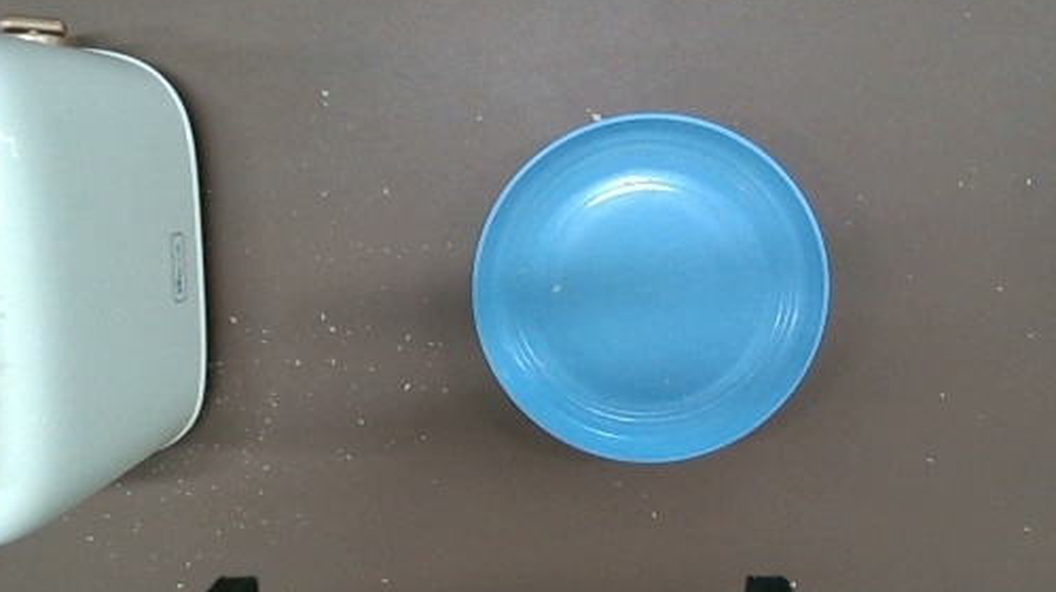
Tell me the width of the blue plate in the real world. Report lengths in cm. A rough figure will do.
Approximately 20 cm
How far away does the toaster sit from the point where this was shot in cm? A rough figure will do.
Approximately 33 cm
